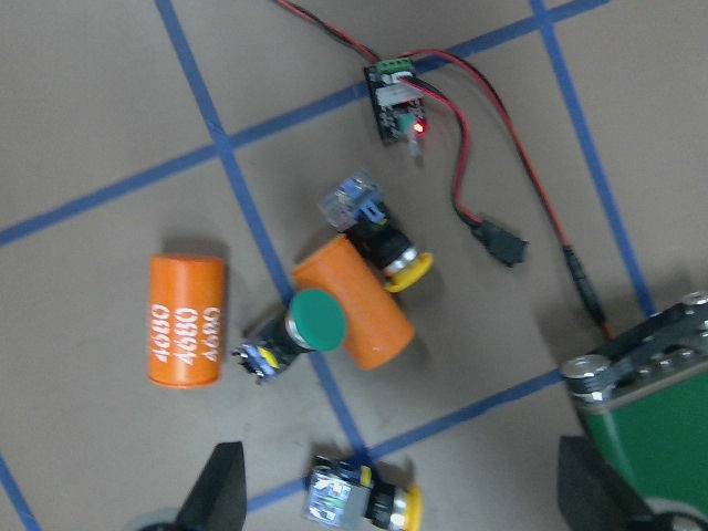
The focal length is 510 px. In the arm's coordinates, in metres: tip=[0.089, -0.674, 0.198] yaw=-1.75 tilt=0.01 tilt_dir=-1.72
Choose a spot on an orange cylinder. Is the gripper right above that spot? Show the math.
Orange cylinder: pixel (379, 331)
Going straight down, the gripper lands at: (373, 327)
Offset right in the picture ≈ 0.005 m
Offset up in the picture ≈ -0.003 m
Picture right, in the arm's axes = (cos(yaw), sin(yaw)) = (cos(-1.75), sin(-1.75)) = (-0.178, -0.984)
Picture up, in the arm's axes = (-sin(yaw), cos(yaw)) = (0.984, -0.178)
Move = offset right * picture right + offset up * picture up = 0.005 * (-0.178, -0.984) + (-0.003) * (0.984, -0.178) = (-0.004, -0.004) m
New position = tip + move = (0.089, -0.674) + (-0.004, -0.004) = (0.085, -0.678) m
Length of the move = sqrt((-0.004)^2 + (-0.004)^2) = 0.006 m
Lined up (within 0.02 m)? 0.006 < 0.02, so yes
